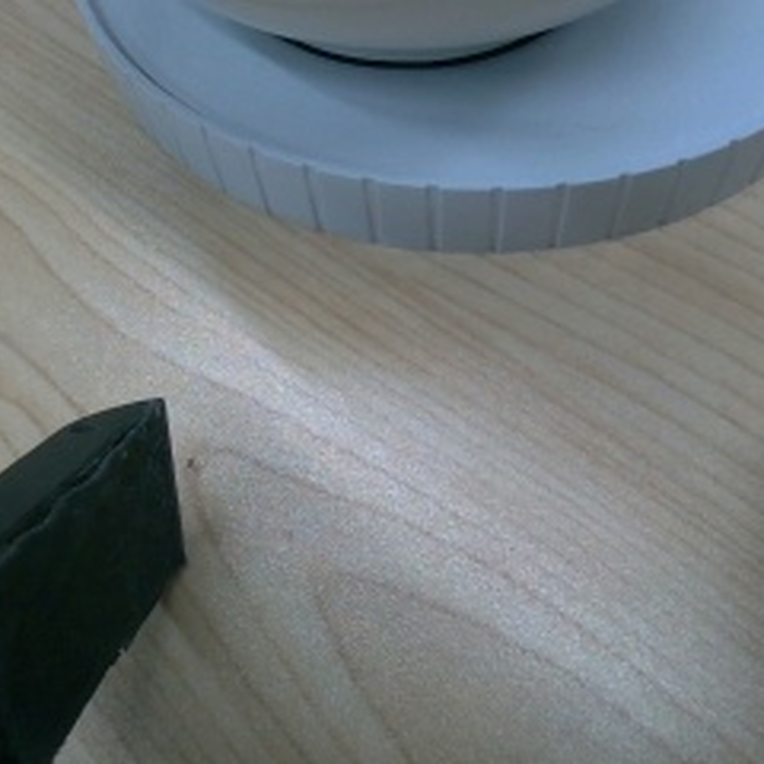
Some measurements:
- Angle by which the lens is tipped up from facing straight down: 28 deg
